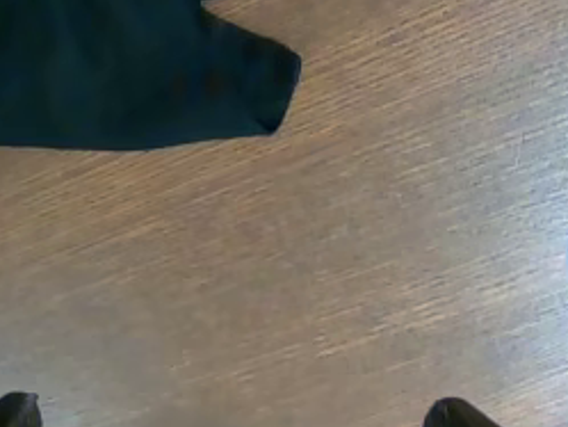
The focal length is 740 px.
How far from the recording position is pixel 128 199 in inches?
11.73

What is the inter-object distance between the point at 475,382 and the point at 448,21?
146 mm

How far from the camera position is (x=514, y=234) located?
11.58 inches

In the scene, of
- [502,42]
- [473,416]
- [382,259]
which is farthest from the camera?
[382,259]

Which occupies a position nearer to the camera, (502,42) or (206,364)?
(502,42)

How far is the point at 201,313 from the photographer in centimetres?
31.1

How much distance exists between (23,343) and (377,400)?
6.05 inches

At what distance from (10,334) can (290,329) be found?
12.2 centimetres

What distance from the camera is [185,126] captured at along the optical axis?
0.922ft

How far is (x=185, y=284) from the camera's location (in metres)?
0.307

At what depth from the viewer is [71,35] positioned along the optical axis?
270 mm

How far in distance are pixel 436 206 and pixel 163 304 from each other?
0.119 m

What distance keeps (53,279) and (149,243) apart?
0.046m

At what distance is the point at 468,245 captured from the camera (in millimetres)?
296

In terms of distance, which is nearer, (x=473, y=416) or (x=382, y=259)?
(x=473, y=416)

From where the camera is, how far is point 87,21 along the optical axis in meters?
0.268

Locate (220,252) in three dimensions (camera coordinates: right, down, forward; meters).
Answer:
(-0.026, 0.015, 0.302)

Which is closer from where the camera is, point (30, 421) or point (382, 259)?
point (30, 421)

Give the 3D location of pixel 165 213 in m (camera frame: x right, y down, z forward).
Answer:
(-0.048, 0.000, 0.299)

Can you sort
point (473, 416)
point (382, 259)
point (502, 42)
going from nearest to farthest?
point (473, 416) < point (502, 42) < point (382, 259)

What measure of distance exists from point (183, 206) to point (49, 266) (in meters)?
0.065

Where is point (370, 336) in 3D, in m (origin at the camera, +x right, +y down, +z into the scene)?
(0.035, 0.050, 0.310)

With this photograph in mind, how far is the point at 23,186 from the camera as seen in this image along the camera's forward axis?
11.75 inches
